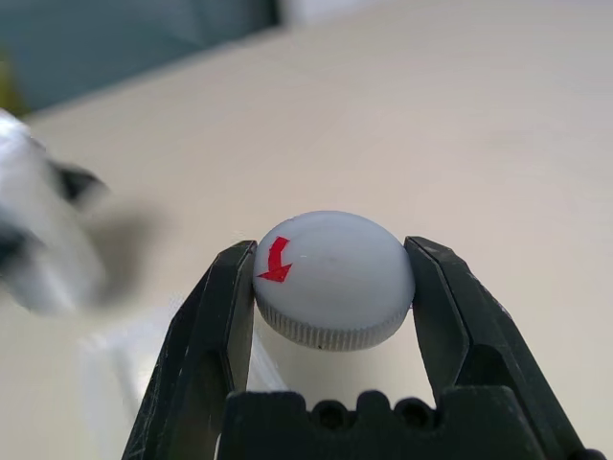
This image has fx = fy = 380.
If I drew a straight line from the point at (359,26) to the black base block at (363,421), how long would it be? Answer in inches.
37.0 inches.

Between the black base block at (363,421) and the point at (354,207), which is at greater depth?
The point at (354,207).

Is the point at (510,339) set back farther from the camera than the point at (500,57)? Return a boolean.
False

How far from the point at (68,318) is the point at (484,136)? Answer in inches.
18.2 inches.

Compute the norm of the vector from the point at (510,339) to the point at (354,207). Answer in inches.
11.7 inches.

